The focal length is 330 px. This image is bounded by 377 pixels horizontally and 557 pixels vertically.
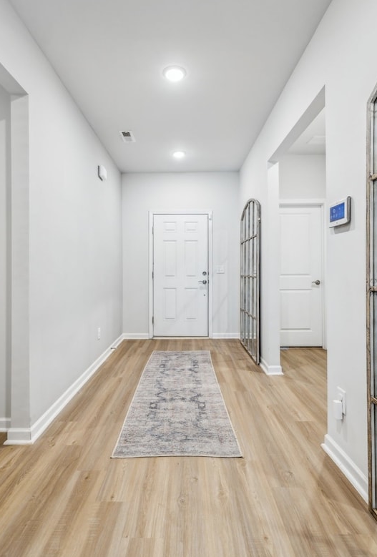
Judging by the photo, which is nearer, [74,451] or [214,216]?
[74,451]

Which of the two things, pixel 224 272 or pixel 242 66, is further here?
pixel 224 272

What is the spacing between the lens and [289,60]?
7.85ft

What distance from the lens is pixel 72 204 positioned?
2.89m

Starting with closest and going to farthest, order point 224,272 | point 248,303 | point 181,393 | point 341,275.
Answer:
point 341,275, point 181,393, point 248,303, point 224,272

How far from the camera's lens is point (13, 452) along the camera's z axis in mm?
1936

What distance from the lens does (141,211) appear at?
5.15m

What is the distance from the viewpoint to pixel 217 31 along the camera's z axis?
83.3 inches

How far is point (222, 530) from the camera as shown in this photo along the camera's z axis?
4.38 feet

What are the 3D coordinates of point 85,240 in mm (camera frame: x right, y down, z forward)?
(-1029, -378, 3271)

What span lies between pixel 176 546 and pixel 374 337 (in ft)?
3.83

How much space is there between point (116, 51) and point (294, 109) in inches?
53.0

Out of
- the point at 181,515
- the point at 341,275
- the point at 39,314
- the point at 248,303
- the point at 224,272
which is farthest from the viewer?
the point at 224,272

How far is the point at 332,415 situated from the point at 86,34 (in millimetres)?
2786

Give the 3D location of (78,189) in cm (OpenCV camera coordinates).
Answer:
(-103, -83, 305)

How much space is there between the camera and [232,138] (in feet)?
12.6

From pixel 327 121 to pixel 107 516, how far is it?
2311mm

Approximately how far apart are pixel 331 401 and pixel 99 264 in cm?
285

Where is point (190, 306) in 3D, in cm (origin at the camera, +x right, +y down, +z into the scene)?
(3, 44, 515)

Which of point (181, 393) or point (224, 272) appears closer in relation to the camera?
point (181, 393)

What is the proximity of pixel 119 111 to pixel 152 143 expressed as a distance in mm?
845

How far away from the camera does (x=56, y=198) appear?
251 cm

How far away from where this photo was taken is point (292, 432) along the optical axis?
215 cm
